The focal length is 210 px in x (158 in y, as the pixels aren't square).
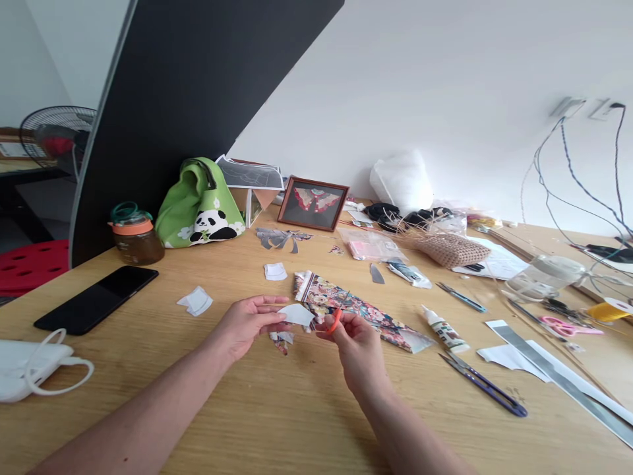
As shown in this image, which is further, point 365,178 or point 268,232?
point 365,178

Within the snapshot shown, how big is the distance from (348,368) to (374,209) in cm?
87.6

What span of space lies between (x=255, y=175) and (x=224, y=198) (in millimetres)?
168

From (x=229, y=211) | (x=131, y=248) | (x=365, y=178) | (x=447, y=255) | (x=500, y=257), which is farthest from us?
(x=365, y=178)

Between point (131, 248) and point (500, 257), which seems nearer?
point (131, 248)

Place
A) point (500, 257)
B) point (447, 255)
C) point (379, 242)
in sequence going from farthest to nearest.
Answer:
point (500, 257), point (379, 242), point (447, 255)

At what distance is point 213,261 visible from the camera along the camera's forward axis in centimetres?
50.1

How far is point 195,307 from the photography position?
0.37 m

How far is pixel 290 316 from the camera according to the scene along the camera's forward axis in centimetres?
32.4

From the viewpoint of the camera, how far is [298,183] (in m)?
0.76

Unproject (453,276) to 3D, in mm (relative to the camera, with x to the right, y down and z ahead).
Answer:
(409, 155, 656)

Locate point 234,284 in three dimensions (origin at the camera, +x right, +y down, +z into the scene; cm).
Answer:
(-18.1, 13.7, 44.0)

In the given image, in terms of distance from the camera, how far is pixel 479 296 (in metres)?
0.59

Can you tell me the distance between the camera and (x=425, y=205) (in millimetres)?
1133

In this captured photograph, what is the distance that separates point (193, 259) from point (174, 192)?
0.24m

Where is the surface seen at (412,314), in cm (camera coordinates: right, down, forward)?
(20.6, 22.4, 46.9)

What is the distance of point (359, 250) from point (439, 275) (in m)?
0.25

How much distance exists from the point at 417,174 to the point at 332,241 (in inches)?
28.96

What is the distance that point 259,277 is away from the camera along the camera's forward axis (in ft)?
1.57

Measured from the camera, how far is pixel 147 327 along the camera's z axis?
1.067 feet

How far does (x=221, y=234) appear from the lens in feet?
1.76

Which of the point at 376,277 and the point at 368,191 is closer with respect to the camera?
the point at 376,277

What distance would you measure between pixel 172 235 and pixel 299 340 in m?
0.43
